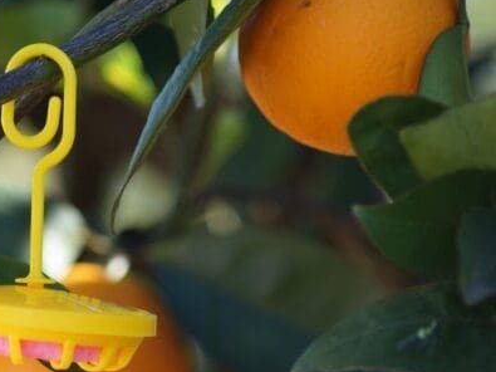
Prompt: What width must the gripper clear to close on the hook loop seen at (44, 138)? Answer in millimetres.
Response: 17 millimetres

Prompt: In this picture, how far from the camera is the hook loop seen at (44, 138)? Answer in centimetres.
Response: 57.4 centimetres

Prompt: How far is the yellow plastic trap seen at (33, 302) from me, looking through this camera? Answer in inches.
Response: 21.5 inches

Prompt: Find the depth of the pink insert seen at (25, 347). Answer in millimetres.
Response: 549 millimetres

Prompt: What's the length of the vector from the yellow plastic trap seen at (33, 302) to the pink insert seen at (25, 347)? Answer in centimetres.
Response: 1.1 centimetres

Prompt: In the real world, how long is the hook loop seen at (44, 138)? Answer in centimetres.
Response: 5.8 centimetres

